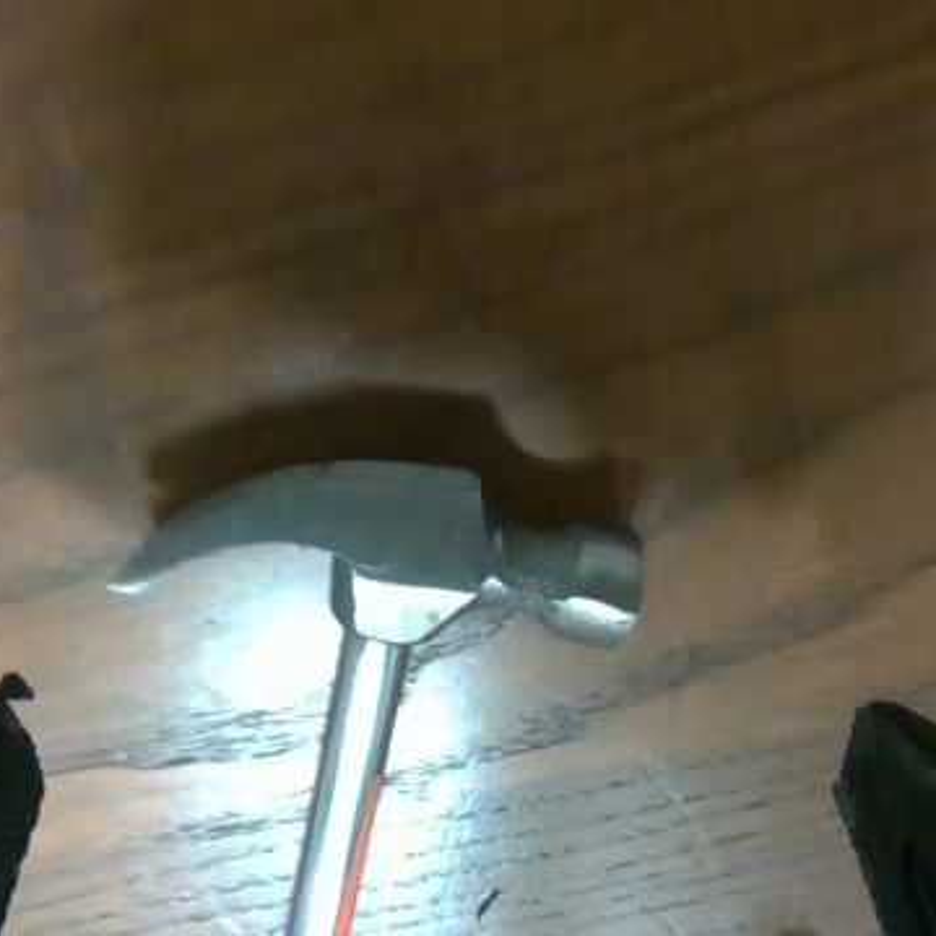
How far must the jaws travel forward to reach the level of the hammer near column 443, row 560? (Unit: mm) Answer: 21 millimeters.
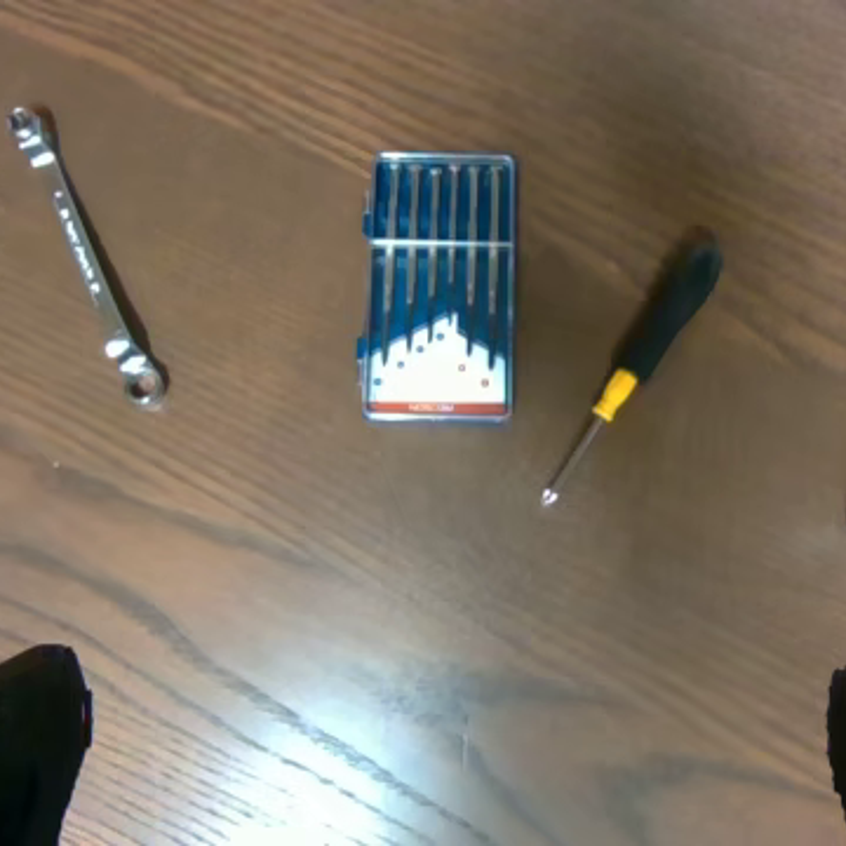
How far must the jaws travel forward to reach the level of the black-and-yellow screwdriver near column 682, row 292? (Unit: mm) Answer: 295 millimeters.
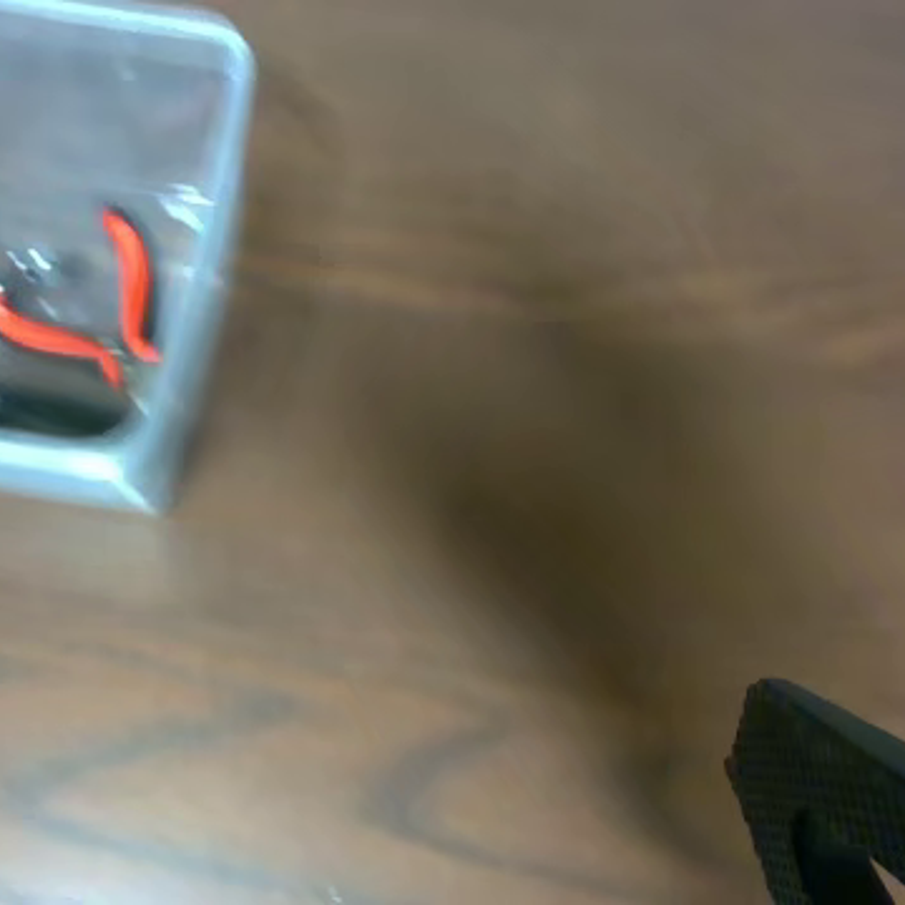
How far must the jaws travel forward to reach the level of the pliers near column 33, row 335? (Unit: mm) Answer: 271 millimeters.
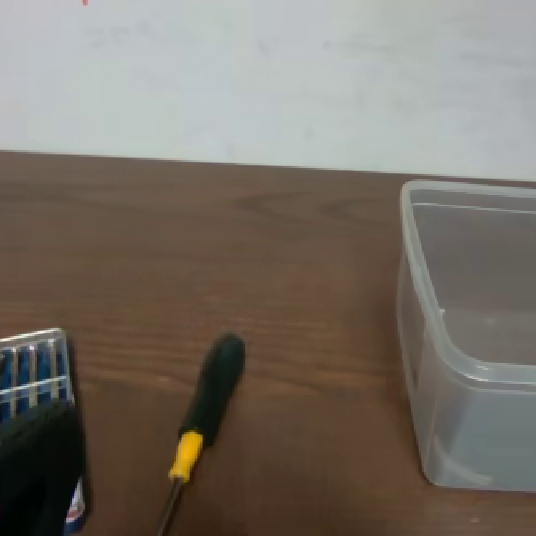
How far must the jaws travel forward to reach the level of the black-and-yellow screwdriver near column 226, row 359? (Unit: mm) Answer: 200 millimeters.
